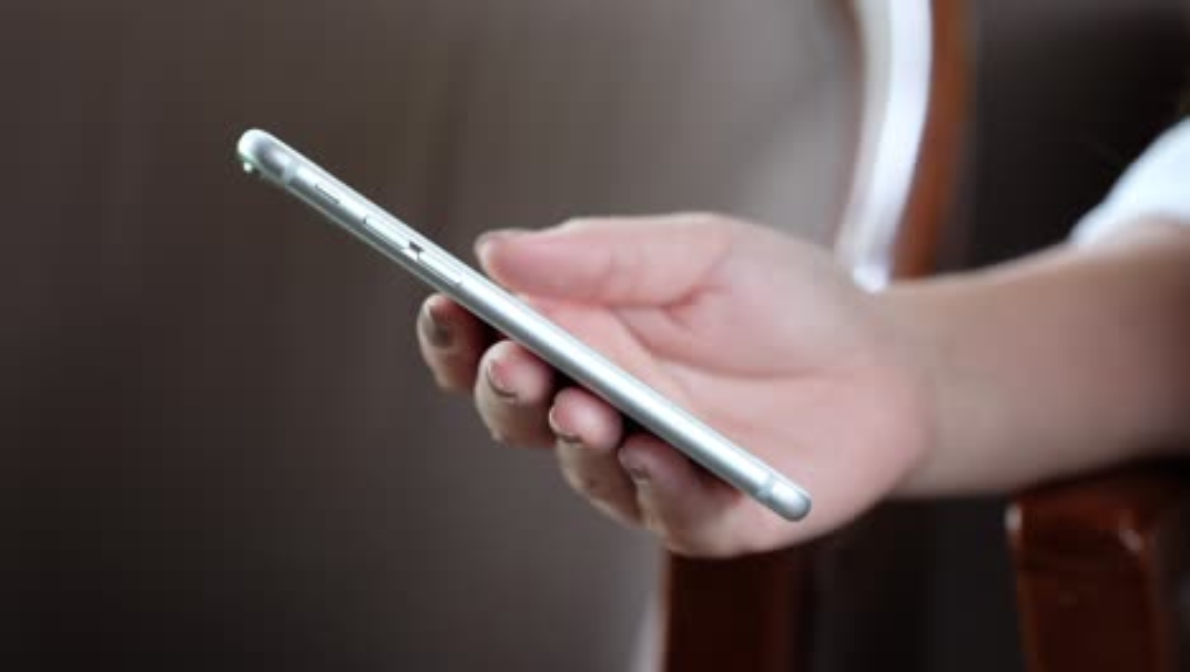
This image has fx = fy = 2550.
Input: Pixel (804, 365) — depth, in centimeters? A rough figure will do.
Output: 67 cm
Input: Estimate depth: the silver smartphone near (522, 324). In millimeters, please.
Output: 513 mm
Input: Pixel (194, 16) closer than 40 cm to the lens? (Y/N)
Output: N
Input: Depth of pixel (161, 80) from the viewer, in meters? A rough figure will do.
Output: 0.72 m
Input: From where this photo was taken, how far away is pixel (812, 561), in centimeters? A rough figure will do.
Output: 70 cm
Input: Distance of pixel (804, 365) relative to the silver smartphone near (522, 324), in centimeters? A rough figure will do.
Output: 17 cm
